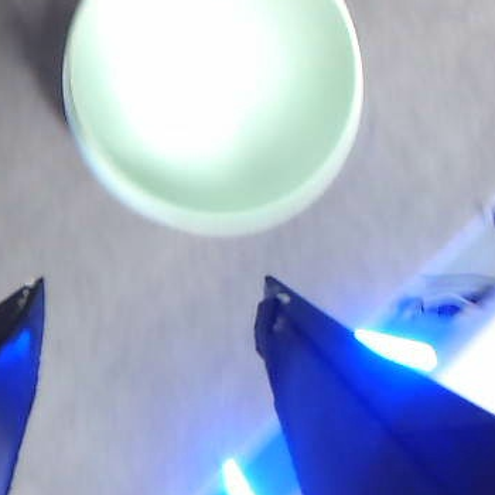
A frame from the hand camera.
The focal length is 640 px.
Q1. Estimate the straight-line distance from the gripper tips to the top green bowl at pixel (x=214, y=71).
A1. 0.256 m.

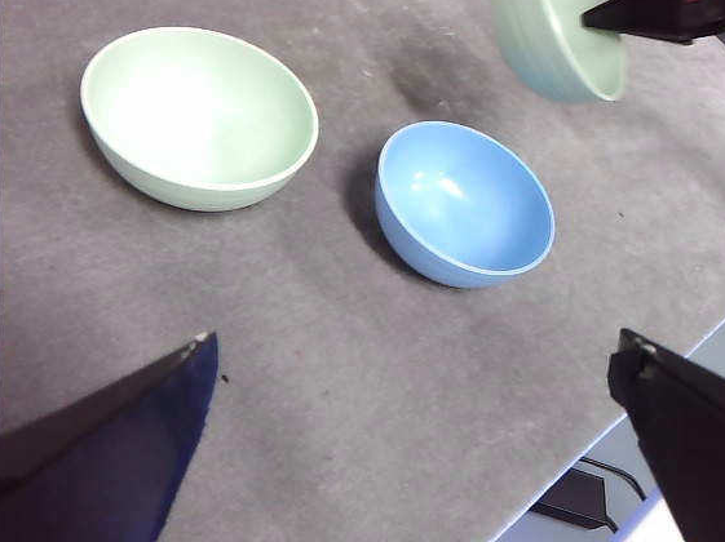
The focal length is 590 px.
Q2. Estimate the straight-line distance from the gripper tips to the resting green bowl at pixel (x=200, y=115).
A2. 0.340 m.

